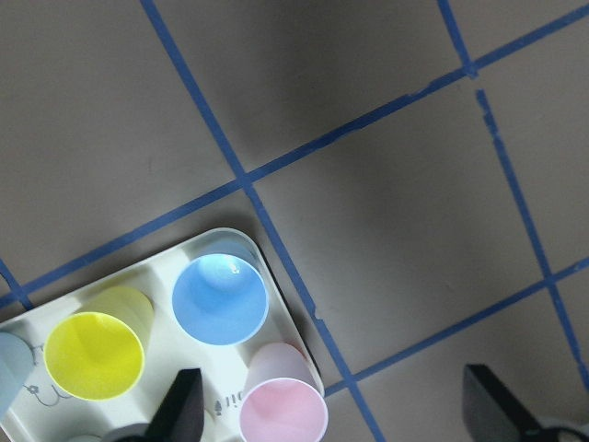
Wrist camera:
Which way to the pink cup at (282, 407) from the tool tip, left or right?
left
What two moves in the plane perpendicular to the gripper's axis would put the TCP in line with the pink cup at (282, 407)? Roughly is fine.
3 cm to the left and 15 cm down
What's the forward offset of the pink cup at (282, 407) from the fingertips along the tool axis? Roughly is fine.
24 cm
